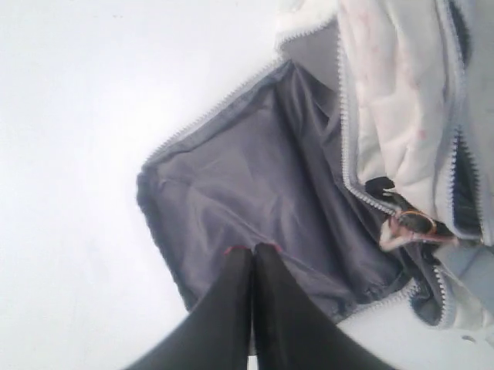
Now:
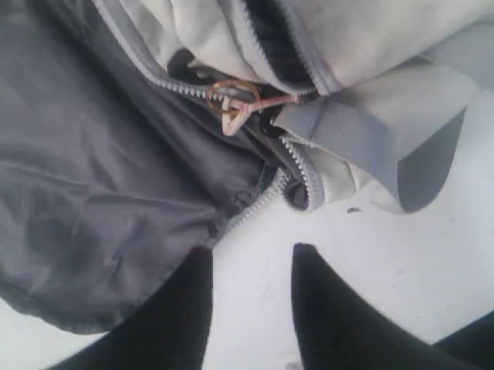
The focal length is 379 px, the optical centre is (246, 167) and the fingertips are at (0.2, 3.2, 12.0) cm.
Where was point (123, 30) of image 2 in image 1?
[350, 154]
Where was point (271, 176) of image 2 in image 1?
[404, 282]
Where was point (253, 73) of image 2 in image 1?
[435, 213]
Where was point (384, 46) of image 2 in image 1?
out of view
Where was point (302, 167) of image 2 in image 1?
[445, 293]
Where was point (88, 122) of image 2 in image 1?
[283, 195]
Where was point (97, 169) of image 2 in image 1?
[277, 229]
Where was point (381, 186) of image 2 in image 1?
out of view
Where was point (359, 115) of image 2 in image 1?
out of view
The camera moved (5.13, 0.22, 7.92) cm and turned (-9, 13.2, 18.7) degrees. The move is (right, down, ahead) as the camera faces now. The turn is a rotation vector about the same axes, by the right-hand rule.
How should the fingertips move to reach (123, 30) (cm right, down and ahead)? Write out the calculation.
Match in image 1: (350, 154)
Lens distortion: small
Without the rotation = (350, 154) rotated by (9, -13.2, -18.7) degrees = (244, 77)
Parallax in x = 244 - 123 = 121 px
Pixels from centre = 244 - 246 = -2 px
Depth = (focal length * move right - pixels from centre * move ahead) / parallax = (379 * 5.13 - (-2) * 7.92) / 121 = (1944.27 - (-15.84)) / 121 = 1960.11 / 121 = 16.2 cm
Right of the camera = (x - centre x) * depth / focal length = (123 - 246) * 16.2 / 379 = -5.3 cm
Down from the camera = (y - centre y) * depth / focal length = (30 - 167) * 16.2 / 379 = -5.9 cm
Offset = (right, down, depth) - fingertips = (-5.3, -5.9, 16.2) - (0.2, 3.2, 12.0) = (-5.5, -9.1, 4.2) cm
Is that point where the fingertips would close? no
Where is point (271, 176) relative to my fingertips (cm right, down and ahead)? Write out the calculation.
Match in image 1: (404, 282)
Lens distortion: small
Without the rotation = (404, 282) rotated by (9, -13.2, -18.7) degrees = (324, 177)
Parallax in x = 324 - 271 = 53 px
Pixels from centre = 324 - 246 = 78 px
Depth = (focal length * move right - pixels from centre * move ahead) / parallax = (379 * 5.13 - 78 * 7.92) / 53 = (1944.27 - 617.76) / 53 = 1326.51 / 53 = 25.0 cm
Right of the camera = (x - centre x) * depth / focal length = (271 - 246) * 25.0 / 379 = 1.6 cm
Down from the camera = (y - centre y) * depth / focal length = (176 - 167) * 25.0 / 379 = 0.6 cm
Offset = (right, down, depth) - fingertips = (1.6, 0.6, 25.0) - (0.2, 3.2, 12.0) = (1.4, -2.6, 13.0) cm
Is that point where the fingertips would close? no
